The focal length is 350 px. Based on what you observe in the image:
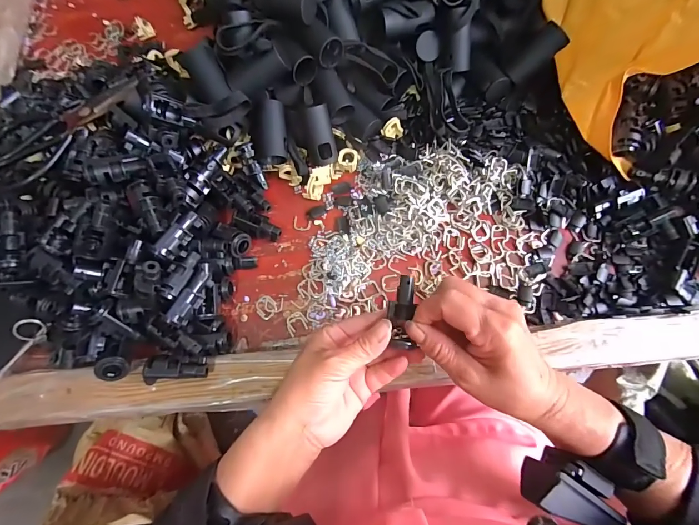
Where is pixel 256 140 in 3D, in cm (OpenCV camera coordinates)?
(-10.1, -13.3, 38.7)

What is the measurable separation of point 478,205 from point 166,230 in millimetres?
321

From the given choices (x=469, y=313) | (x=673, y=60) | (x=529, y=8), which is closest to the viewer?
(x=469, y=313)

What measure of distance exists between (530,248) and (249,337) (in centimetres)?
31.3

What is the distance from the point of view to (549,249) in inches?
15.06

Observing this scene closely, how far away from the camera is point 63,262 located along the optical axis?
1.038 ft

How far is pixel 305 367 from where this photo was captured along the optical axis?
0.251 m

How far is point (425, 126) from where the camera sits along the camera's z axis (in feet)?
1.319

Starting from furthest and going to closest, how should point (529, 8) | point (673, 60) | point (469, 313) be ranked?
point (529, 8) → point (673, 60) → point (469, 313)

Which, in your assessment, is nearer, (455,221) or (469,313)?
(469,313)

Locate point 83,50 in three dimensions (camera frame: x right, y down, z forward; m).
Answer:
(-0.352, -0.281, 0.470)

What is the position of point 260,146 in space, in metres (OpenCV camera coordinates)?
(-0.096, -0.125, 0.383)

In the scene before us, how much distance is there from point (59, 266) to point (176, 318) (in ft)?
0.368

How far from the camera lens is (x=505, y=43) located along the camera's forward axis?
39.4cm

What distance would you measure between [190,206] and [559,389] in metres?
0.346

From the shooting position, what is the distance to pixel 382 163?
0.406m

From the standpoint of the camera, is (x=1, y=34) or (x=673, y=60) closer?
(x=673, y=60)

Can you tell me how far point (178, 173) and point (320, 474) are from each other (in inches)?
12.78

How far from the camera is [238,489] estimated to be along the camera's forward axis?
0.766 ft

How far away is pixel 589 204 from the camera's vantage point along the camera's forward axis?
383 mm

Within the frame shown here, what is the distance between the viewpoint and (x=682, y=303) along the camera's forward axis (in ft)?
1.148

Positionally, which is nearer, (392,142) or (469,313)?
(469,313)

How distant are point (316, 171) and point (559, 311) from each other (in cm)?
29.4
